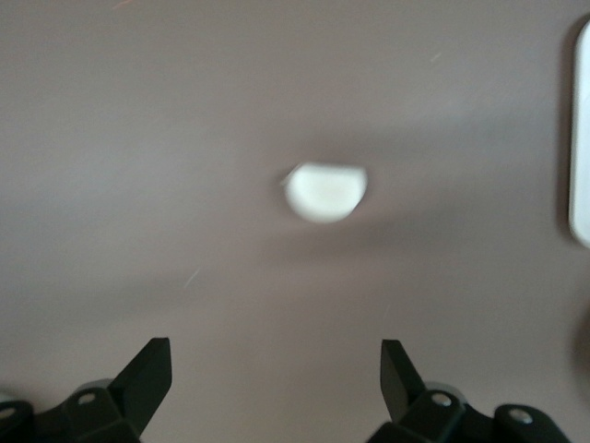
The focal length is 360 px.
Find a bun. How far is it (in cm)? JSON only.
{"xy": [324, 190], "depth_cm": 31.2}
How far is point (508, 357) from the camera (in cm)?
38.4
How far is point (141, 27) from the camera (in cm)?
30.5
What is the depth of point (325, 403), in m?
0.382
